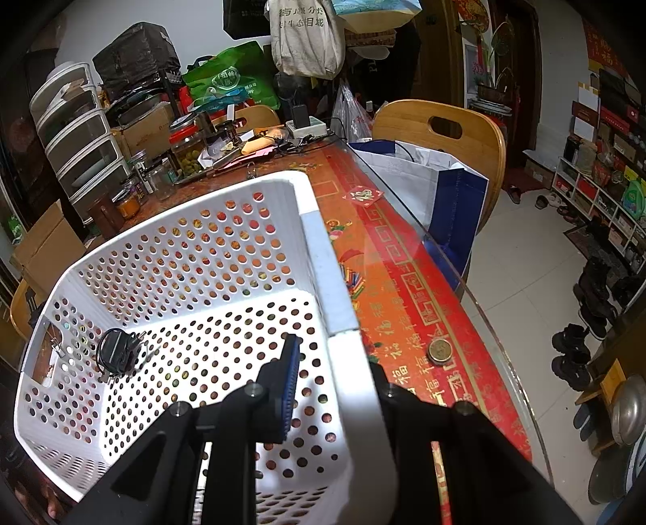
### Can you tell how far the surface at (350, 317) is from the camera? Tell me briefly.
The surface at (350, 317) lies at roughly 0.079m from the camera.

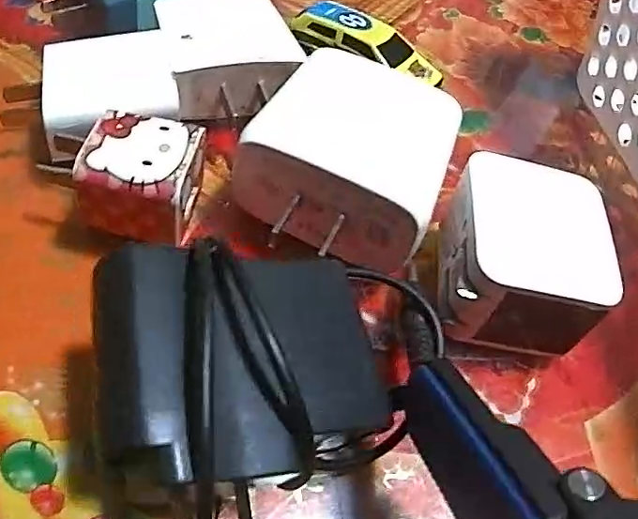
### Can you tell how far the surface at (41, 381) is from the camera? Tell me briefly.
The surface at (41, 381) lies at roughly 0.130m from the camera.

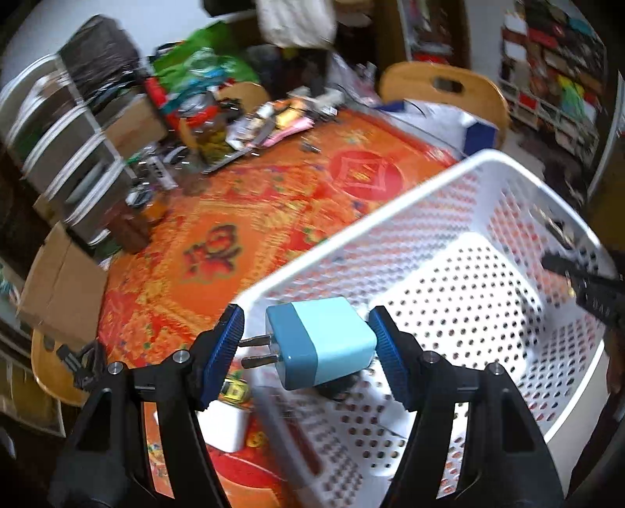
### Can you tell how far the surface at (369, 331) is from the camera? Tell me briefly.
The surface at (369, 331) lies at roughly 0.103m from the camera.

